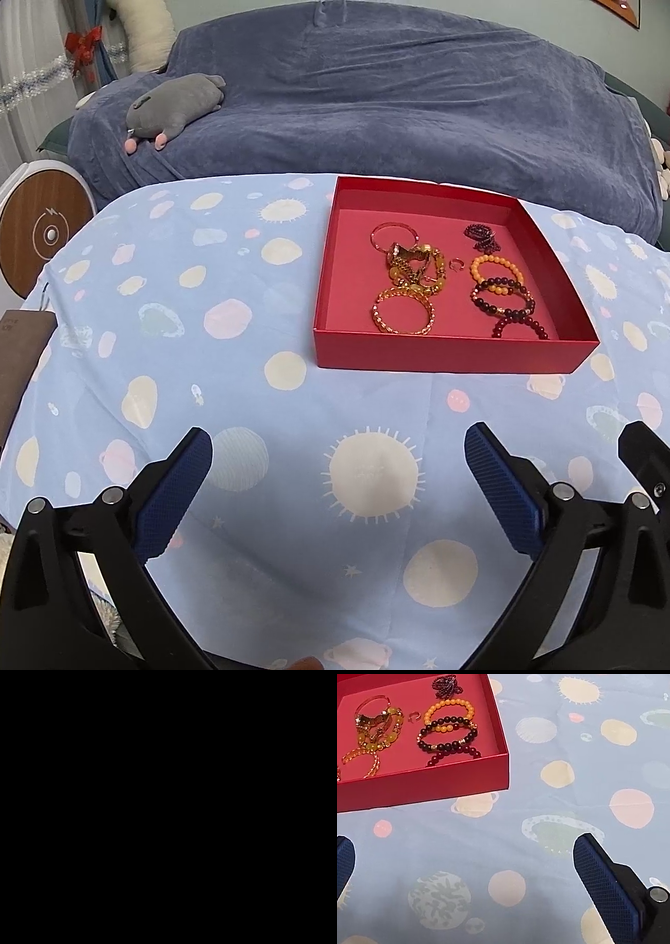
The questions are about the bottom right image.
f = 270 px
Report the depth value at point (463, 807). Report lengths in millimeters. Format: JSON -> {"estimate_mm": 255}
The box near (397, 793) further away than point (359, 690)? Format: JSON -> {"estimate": false}
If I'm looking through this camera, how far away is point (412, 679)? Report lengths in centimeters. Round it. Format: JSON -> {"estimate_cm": 37}
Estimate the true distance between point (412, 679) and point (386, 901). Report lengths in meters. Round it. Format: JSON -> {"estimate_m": 0.33}
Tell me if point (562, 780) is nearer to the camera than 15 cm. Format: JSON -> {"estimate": false}
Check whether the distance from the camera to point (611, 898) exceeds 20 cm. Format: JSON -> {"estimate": false}
